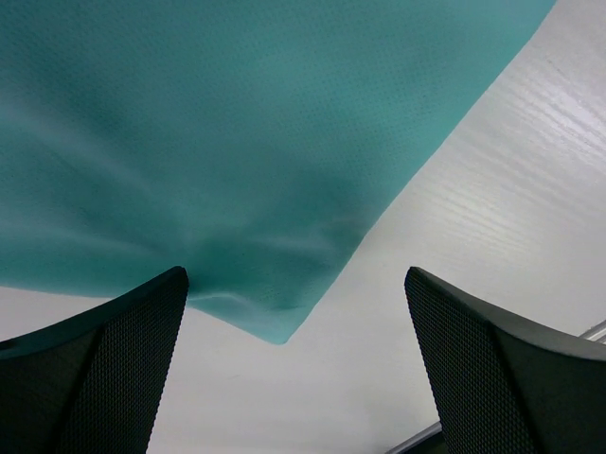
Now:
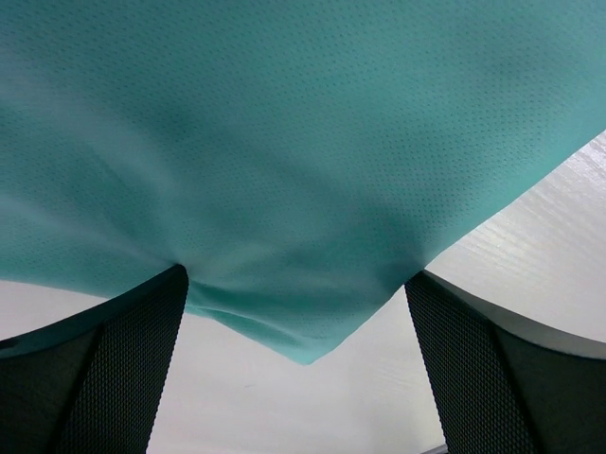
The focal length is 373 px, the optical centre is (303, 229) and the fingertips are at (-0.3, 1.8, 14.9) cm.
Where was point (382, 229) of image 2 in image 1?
[322, 191]
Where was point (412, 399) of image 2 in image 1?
[407, 381]
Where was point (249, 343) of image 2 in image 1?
[226, 328]
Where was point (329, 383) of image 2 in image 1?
[315, 368]
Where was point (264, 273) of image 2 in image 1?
[225, 245]
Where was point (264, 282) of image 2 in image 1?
[227, 254]
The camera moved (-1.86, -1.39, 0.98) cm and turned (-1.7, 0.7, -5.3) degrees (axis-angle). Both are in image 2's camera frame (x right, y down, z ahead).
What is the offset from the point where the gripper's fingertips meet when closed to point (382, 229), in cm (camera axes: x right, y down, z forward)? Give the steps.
Match in image 1: (322, 191)
Lens distortion: small
With the camera's turn undone = (322, 191) rotated by (1.7, -0.7, 5.3) degrees = (321, 182)
Shift in x = 321 - 382 = -61 px
Pixels from centre = 321 - 303 = 18 px
Depth = (focal length * move right - pixels from centre * move ahead) / shift = (373 * (-1.86) - 18 * 0.98) / (-61) = (-693.78 - 17.64) / (-61) = -711.42 / (-61) = 11.7 cm
Right of the camera = (x - centre x) * depth / focal length = (382 - 303) * 11.7 / 373 = 2.5 cm
Down from the camera = (y - centre y) * depth / focal length = (229 - 229) * 11.7 / 373 = 0.0 cm
Offset = (right, down, depth) - fingertips = (2.5, 0.0, 11.7) - (-0.3, 1.8, 14.9) = (2.8, -1.8, -3.2) cm
Would the fingertips close on that exact spot? no
